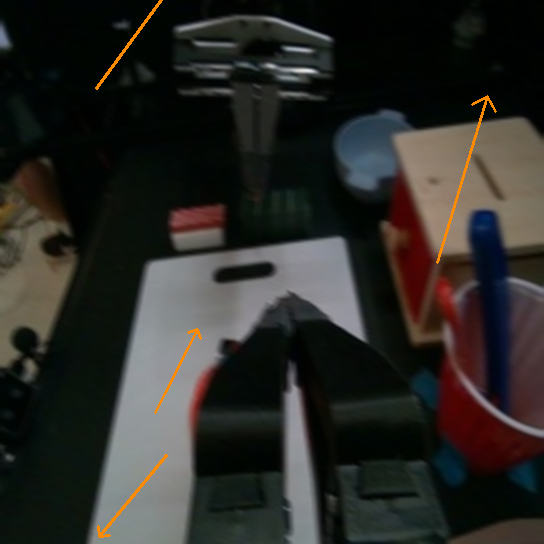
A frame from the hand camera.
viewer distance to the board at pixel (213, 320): 15.4in.
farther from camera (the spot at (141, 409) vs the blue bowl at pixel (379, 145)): The blue bowl at pixel (379, 145).
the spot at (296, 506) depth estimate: 10.9in.
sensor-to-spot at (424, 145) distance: 15.0in.
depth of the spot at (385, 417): 2.8in.
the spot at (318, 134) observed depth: 23.2in.
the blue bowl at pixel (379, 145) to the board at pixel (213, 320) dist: 12.4in.
